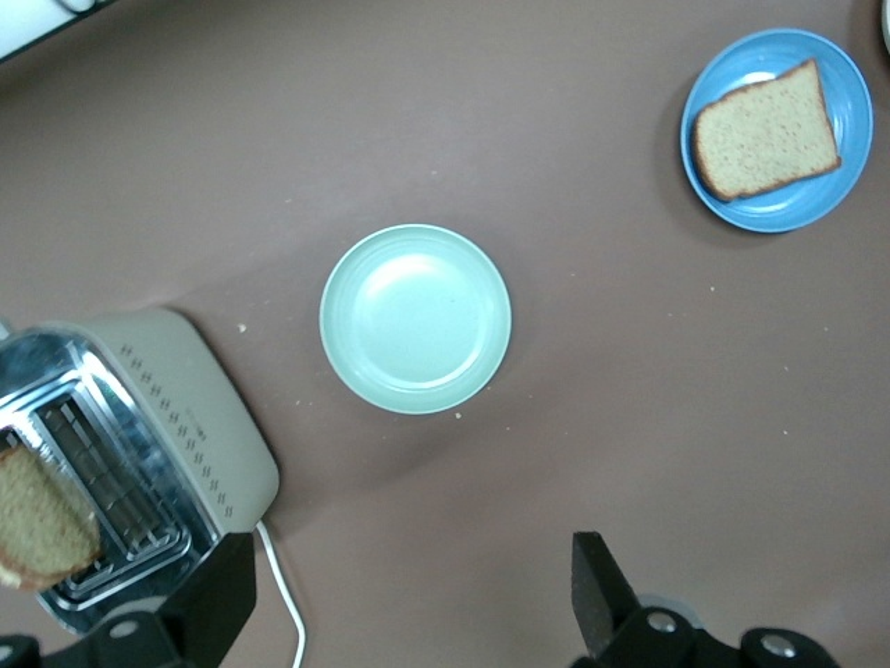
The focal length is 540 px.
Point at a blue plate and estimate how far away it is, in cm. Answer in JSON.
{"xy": [765, 54], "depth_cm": 55.5}
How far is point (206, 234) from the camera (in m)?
0.567
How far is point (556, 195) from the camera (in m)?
0.574
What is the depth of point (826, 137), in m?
0.547
